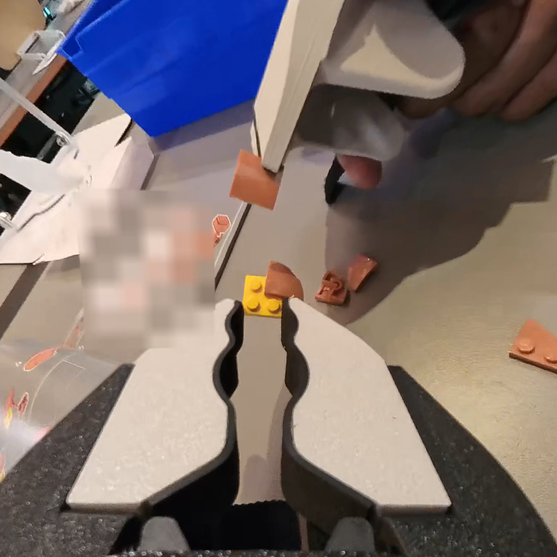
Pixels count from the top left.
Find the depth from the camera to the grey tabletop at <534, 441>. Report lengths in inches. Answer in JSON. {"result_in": 4.6}
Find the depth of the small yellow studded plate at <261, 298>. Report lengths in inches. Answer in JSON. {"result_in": 5.7}
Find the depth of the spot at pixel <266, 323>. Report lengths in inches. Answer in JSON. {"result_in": 7.7}
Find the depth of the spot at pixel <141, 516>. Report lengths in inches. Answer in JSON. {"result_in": 2.1}
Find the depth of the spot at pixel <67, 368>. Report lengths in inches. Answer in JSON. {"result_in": 7.6}
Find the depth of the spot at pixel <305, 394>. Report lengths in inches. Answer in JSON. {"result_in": 3.2}
